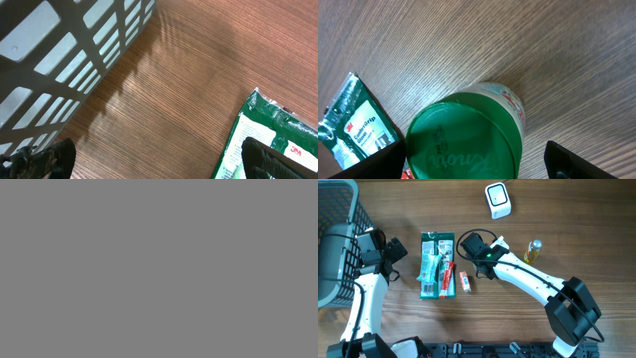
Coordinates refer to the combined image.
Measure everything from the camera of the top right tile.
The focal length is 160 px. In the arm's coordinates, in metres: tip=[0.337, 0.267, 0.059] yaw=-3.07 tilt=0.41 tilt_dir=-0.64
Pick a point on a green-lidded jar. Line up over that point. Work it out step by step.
Green-lidded jar: at (467, 139)
Spot straight below the gripper: (475, 148)
Gap right in the picture ≈ 0.001 m
Gap up in the picture ≈ 0.012 m
Picture right, in the arm's axes = (cos(yaw), sin(yaw)) = (cos(-3.07), sin(-3.07)) = (-0.997, -0.072)
Picture up, in the arm's axes = (-sin(yaw), cos(yaw)) = (0.072, -0.997)
Move = gap right × picture right + gap up × picture up = 0.001 × (-0.997, -0.072) + 0.012 × (0.072, -0.997) = (0.000, -0.012) m
Goal = tip + move = (0.337, 0.267) + (0.000, -0.012) = (0.337, 0.255) m
Length of the move = √(0.000² + (-0.012)²) = 0.012 m
Already lined up (within 0.02 m)? 0.012 < 0.02, so yes
